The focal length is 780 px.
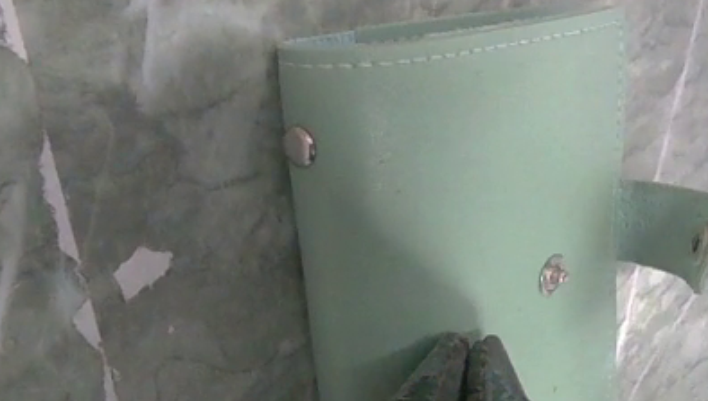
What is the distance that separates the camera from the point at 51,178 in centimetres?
11.5

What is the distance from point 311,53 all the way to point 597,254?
81 mm

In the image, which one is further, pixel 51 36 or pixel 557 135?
pixel 557 135

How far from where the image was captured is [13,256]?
11.3 centimetres

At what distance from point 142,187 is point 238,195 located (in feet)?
0.051

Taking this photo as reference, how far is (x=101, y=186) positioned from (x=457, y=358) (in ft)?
0.194

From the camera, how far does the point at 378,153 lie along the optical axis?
0.127 m

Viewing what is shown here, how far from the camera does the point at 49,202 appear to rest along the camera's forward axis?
0.115 meters

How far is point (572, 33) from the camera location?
14.3 cm

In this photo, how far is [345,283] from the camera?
0.134m

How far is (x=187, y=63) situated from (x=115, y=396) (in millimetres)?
52

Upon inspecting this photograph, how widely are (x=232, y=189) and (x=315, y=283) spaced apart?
2.1 centimetres

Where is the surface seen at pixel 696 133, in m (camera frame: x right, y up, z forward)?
(0.100, 0.020, 0.215)

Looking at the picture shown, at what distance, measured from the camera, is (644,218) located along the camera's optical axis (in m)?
0.171

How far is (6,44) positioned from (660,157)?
0.527 ft

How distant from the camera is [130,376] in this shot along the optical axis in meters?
0.126

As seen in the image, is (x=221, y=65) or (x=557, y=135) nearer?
(x=221, y=65)

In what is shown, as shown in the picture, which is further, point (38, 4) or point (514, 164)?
point (514, 164)

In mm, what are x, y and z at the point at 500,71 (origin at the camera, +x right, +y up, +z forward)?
(25, 22, 133)

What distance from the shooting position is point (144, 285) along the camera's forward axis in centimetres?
12.5

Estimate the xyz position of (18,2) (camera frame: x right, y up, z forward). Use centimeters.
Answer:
(-4.1, 2.5, 10.9)
